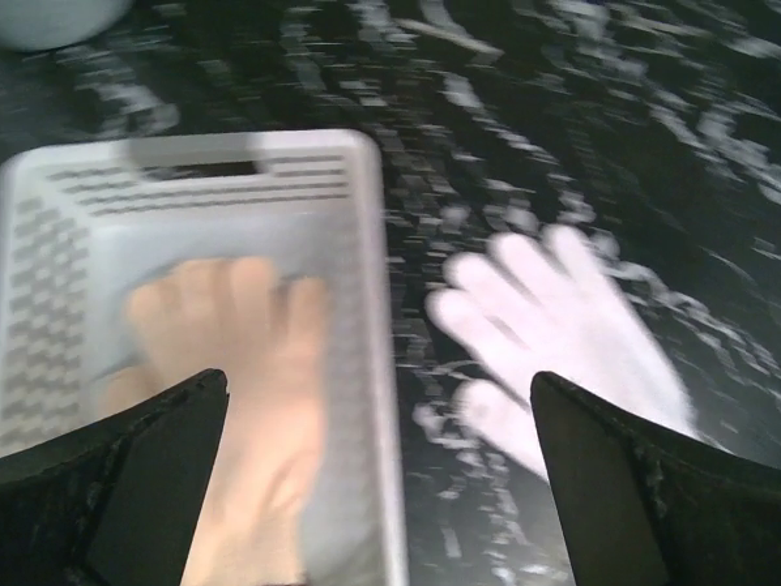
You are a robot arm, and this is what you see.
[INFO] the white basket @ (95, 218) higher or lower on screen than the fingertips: higher
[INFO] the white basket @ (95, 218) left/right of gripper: left
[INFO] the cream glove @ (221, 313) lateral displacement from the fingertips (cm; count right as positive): -10.1
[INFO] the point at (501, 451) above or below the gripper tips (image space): below
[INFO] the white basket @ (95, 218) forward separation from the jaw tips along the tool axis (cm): 19.6
